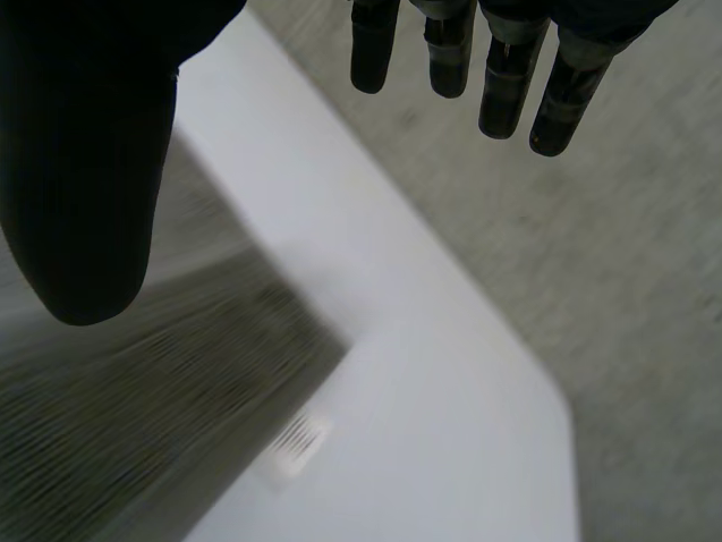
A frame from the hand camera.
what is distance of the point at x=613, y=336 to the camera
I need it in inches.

Approx. 24.9 inches

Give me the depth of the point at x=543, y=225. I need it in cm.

Approx. 60.8 centimeters

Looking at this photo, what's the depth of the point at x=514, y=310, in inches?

Approx. 27.4 inches

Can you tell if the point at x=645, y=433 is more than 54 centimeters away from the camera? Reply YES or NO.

YES

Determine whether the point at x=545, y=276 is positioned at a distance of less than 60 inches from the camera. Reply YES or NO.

YES

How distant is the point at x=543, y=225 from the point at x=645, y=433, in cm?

Approx. 36.7 centimeters

